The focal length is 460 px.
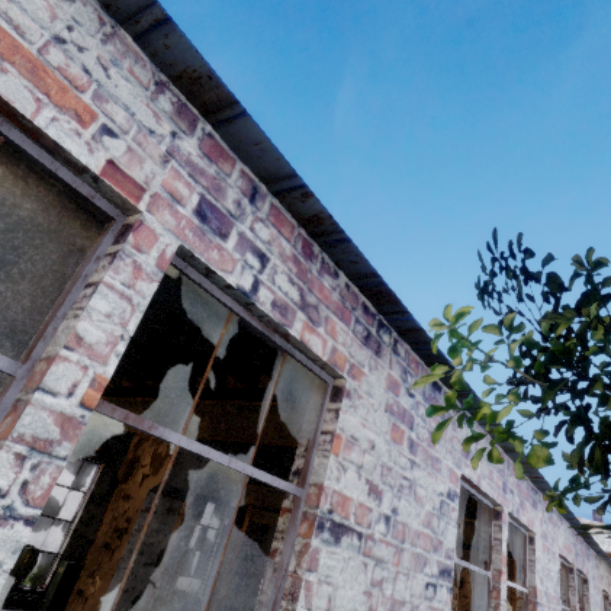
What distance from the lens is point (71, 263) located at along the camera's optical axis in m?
3.87

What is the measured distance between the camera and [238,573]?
1879 cm

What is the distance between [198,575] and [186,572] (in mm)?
967

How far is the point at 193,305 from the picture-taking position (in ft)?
13.5

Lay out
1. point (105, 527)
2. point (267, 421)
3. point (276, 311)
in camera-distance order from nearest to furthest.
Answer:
1. point (276, 311)
2. point (267, 421)
3. point (105, 527)

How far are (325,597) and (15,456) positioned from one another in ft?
7.29

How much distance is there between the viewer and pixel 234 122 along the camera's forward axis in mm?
2557

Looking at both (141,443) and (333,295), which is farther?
(141,443)

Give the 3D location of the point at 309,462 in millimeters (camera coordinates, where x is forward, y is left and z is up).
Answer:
(3349, -50, -1063)

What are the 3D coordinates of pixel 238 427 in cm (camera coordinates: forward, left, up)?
(551, 72, -134)

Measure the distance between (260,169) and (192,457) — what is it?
4266mm

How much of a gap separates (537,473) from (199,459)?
5.17 meters

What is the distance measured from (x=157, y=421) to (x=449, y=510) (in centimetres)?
373

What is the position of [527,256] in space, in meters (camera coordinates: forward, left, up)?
(3.07, -1.55, 0.35)

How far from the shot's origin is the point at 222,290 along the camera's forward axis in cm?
279

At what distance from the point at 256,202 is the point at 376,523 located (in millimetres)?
2613

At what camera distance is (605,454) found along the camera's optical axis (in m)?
3.01

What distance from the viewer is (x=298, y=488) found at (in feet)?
10.6

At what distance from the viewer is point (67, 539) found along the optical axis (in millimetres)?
14345

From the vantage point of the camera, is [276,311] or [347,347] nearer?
[276,311]

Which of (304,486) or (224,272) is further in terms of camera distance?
(304,486)

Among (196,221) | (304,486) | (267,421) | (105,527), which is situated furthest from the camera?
(105,527)

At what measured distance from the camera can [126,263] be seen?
219 cm
